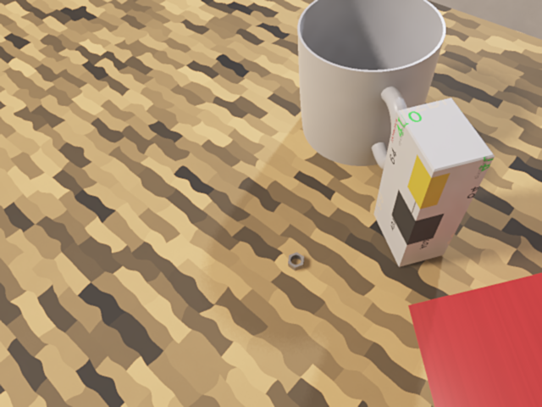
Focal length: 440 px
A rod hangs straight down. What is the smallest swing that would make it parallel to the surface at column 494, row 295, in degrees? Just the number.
66
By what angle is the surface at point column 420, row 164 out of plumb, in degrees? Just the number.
0
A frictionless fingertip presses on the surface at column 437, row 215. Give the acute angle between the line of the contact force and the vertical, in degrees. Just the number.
90
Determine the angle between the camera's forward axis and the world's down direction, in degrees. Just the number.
35
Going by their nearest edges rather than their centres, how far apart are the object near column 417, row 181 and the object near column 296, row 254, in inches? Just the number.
2.2
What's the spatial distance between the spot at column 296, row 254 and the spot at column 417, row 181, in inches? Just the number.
3.7
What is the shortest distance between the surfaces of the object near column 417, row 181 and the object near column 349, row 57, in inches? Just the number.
0.3
